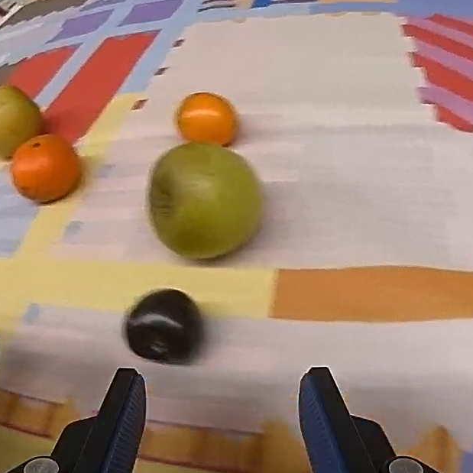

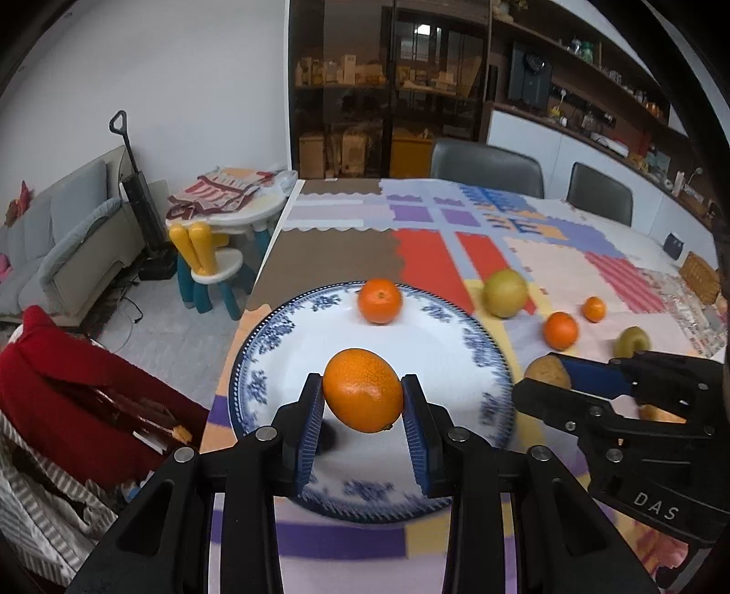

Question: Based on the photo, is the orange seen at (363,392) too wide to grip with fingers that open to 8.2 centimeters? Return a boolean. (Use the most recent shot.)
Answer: false

